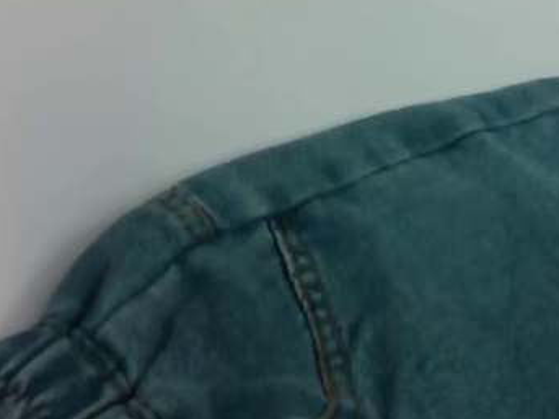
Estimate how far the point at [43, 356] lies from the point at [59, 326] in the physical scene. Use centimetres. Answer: 1
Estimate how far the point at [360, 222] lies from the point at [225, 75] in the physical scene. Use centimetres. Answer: 7
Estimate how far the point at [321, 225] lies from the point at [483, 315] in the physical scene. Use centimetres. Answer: 6
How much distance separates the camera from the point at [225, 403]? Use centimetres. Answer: 26
